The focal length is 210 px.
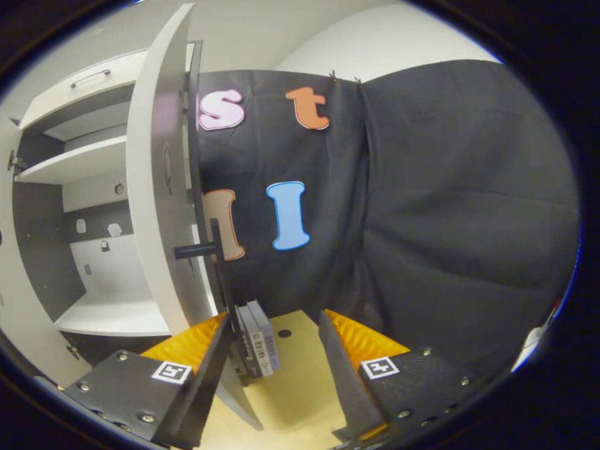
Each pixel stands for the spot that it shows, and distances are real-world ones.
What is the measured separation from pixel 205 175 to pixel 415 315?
1.395 meters

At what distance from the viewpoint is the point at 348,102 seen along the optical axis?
1095mm

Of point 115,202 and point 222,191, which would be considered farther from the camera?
point 222,191

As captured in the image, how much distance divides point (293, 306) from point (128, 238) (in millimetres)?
971

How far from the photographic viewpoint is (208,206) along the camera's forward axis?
0.890 m

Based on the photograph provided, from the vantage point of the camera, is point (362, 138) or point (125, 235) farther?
point (362, 138)

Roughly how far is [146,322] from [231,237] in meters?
0.605

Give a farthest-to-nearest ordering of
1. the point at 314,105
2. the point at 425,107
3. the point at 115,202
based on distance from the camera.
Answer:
the point at 314,105 → the point at 425,107 → the point at 115,202

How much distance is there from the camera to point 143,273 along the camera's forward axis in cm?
54.7

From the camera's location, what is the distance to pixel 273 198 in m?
0.998

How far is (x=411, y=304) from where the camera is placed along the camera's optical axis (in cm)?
100.3

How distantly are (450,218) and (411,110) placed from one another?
2.140 ft

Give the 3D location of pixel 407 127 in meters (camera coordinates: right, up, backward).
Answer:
(0.592, 0.588, -0.903)

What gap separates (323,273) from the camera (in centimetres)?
119.2

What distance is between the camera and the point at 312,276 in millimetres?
1154

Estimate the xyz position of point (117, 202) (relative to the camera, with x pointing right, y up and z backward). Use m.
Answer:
(-0.573, 0.089, -0.473)

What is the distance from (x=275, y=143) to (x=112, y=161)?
0.756m

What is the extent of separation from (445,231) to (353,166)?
2.115ft

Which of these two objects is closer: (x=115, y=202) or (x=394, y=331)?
(x=115, y=202)

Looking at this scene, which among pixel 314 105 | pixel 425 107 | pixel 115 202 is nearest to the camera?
pixel 115 202

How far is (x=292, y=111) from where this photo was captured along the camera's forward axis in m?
0.975

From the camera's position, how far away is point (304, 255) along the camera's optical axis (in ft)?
3.689

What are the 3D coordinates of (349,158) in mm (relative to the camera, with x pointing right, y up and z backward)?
(293, 429, -1129)
